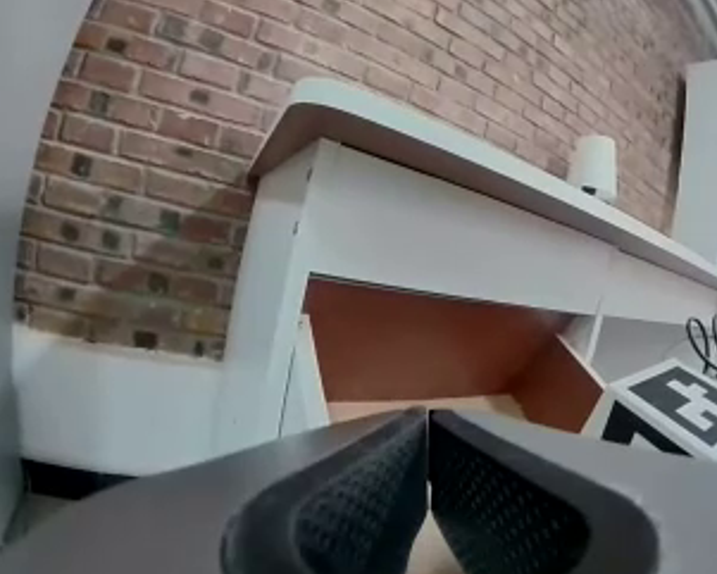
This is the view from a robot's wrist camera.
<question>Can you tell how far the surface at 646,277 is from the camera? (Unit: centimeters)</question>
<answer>35.3</answer>
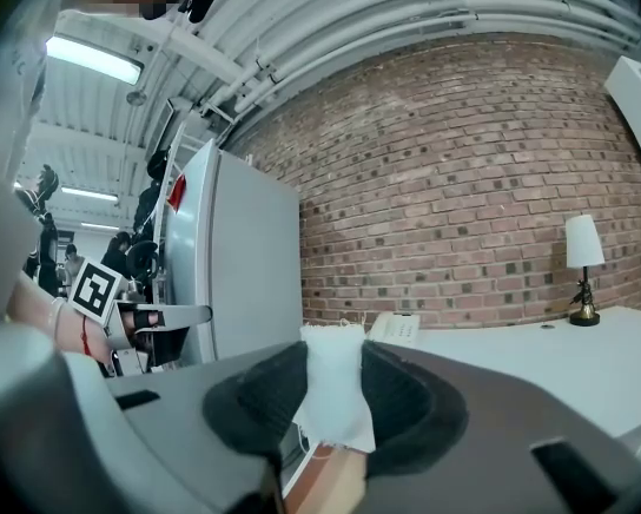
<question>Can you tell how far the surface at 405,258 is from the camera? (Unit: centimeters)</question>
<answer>71.7</answer>
